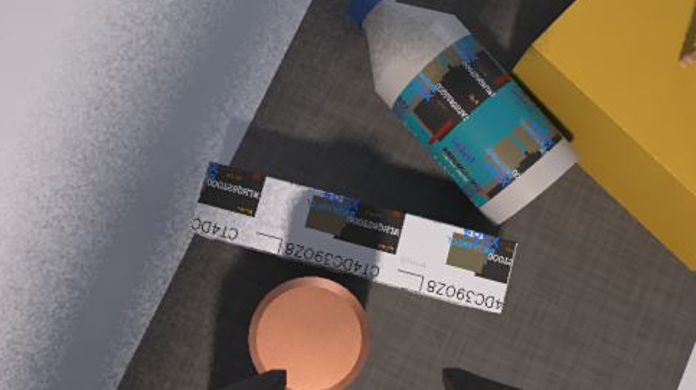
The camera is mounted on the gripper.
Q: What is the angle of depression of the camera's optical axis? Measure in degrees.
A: 80
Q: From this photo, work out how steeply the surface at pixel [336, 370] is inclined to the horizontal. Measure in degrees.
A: 0
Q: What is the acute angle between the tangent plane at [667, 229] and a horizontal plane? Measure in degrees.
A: 90
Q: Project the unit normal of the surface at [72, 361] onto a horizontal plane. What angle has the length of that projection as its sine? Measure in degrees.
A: 0
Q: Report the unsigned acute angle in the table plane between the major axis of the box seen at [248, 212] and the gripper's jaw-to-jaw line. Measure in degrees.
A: 15
